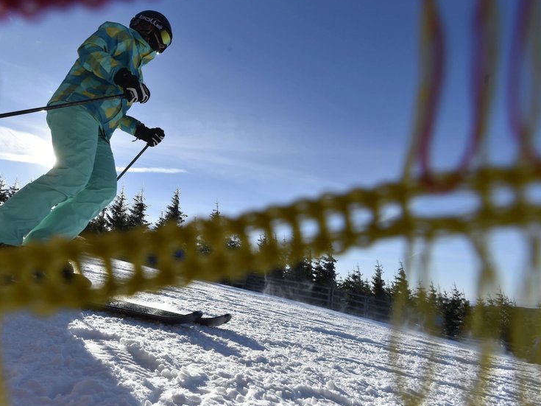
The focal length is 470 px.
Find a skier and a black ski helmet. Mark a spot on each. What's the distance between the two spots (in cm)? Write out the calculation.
Skier: at (85, 136), depth ≈ 210.8 cm
Black ski helmet: at (153, 29), depth ≈ 239.2 cm
Gap in the image plane ≈ 64.4 cm
Depth gap = 239.2 - 210.8 = 28.4 cm
Distance = √(gap in the image plane² + depth gap²) = √(64.4² + 28.4²) = 70.4 cm
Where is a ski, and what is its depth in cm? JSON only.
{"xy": [104, 308], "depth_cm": 219.9}
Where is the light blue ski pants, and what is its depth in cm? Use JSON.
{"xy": [59, 185], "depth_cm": 206.1}
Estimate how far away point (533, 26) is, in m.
0.827
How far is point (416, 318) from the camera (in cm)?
98.0
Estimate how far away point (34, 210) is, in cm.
203.8
